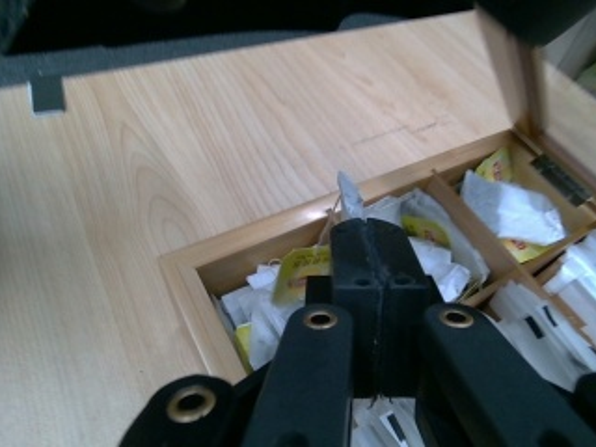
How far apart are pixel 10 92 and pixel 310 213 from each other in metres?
0.278

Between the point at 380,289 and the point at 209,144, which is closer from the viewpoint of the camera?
the point at 380,289

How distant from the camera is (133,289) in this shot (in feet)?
0.796

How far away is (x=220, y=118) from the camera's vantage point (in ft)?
1.103

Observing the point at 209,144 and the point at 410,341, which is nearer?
the point at 410,341

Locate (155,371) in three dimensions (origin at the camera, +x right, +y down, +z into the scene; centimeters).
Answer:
(-7.4, 7.7, 21.7)

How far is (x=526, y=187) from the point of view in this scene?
24.2 centimetres

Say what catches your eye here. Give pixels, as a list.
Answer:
- tea bag (349, 200)

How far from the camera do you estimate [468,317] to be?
0.069 m

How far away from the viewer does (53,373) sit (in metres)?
0.213

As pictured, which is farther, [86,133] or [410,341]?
[86,133]

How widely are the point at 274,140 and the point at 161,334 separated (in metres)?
0.171

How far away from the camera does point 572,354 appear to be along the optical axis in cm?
16.3

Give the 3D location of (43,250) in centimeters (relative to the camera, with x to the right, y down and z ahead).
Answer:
(-15.0, 1.6, 25.2)

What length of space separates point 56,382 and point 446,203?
0.720ft

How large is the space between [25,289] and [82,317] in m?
0.037

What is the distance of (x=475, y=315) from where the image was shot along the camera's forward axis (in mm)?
69

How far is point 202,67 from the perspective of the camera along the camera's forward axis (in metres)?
0.372
